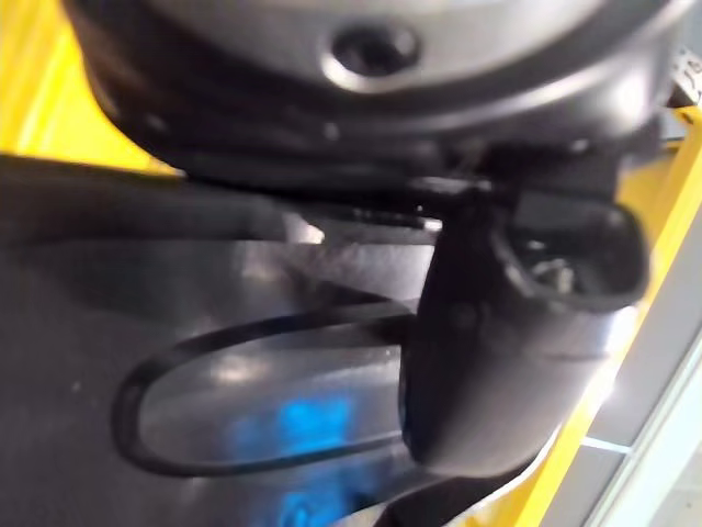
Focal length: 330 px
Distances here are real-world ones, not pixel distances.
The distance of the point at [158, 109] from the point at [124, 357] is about 2 in.
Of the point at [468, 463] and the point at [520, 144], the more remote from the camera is the point at [468, 463].
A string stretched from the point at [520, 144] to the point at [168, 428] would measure 4 in.
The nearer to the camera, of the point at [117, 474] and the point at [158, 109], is the point at [158, 109].
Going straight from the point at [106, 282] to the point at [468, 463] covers 3 in.
